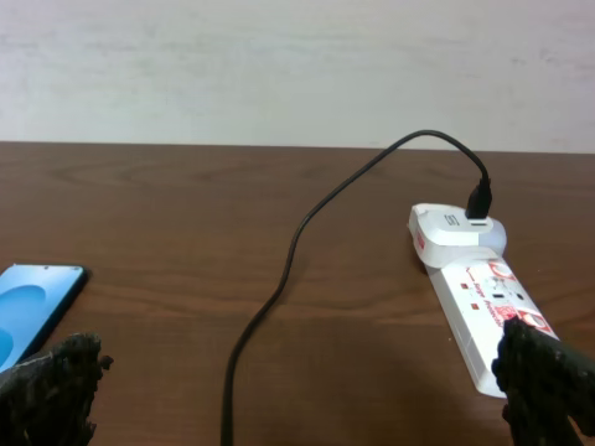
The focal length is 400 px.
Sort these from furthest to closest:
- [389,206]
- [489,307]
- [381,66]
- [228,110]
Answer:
[228,110]
[381,66]
[389,206]
[489,307]

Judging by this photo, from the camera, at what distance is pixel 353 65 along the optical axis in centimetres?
54.2

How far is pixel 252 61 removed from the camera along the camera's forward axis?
54.0 centimetres

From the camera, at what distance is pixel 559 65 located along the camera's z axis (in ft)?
1.777

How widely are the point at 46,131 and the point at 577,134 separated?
31.05 inches

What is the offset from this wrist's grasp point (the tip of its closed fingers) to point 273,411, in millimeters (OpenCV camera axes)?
(-12, 85, 157)

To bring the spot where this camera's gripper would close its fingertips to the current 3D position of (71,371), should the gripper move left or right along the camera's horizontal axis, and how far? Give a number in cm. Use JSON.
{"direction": "left", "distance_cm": 4.5}

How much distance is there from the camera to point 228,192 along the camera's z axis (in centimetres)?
48.6

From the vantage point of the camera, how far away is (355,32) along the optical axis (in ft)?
1.708

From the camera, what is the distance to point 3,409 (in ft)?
0.215

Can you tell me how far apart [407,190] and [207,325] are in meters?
0.305

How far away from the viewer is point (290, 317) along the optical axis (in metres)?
0.319

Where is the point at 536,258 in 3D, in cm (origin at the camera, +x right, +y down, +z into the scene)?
(23.0, 3.4, 39.2)

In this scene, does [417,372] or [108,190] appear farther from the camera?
[108,190]

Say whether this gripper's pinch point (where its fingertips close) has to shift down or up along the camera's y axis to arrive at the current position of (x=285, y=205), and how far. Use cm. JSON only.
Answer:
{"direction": "up", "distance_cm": 5.5}

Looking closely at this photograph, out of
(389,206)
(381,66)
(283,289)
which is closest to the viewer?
(283,289)

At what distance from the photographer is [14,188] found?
48.4 centimetres

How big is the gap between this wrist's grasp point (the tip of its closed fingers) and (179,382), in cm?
20.3

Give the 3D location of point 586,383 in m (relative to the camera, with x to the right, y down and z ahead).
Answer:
(0.048, 0.027, 0.068)

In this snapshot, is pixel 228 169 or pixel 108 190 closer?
pixel 108 190

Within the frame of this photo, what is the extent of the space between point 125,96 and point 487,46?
49.9cm

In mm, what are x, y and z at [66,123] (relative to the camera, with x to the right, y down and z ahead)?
(-347, -150, 589)

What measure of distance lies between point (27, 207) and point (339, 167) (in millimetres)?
384

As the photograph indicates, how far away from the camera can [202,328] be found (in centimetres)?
30.8

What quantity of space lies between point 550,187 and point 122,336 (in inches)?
20.42

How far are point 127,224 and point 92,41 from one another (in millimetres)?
283
